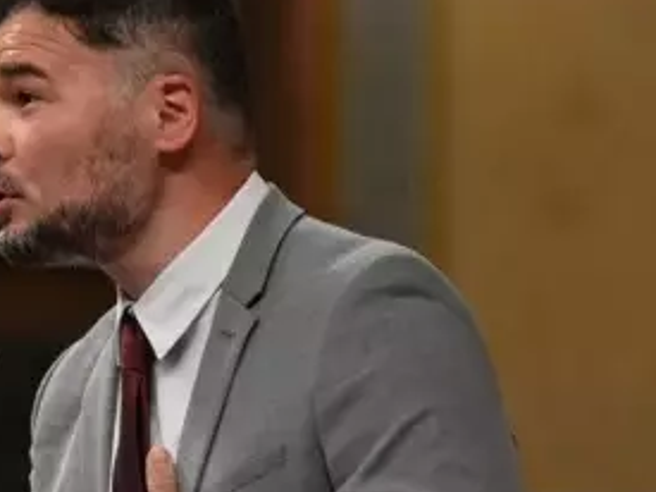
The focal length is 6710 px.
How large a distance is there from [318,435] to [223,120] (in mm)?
352

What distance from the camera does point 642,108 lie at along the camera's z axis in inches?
549

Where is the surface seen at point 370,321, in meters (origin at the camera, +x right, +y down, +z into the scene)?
(0.03, 0.05, 4.26)

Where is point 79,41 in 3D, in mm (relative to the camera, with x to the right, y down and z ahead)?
(-165, -136, 4469)

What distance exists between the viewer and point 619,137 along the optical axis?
13.9 m

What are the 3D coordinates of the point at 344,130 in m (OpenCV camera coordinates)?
(0.03, -0.24, 13.88)

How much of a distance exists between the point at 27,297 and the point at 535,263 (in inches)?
101

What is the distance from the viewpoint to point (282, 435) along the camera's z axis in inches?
168

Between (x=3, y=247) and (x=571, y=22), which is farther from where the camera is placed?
(x=571, y=22)

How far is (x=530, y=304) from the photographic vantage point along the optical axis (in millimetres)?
13866

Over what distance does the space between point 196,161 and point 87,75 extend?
0.37 feet

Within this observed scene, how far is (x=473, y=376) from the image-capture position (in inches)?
166

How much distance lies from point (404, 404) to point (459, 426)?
38 mm

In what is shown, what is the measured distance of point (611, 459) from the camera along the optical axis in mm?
13935

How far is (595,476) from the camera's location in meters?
13.9

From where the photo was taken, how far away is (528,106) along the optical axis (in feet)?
45.6

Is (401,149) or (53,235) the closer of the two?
(53,235)

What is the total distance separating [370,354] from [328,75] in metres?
9.69

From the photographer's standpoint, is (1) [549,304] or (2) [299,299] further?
(1) [549,304]

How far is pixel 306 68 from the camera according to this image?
546 inches

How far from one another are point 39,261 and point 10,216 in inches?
3.2
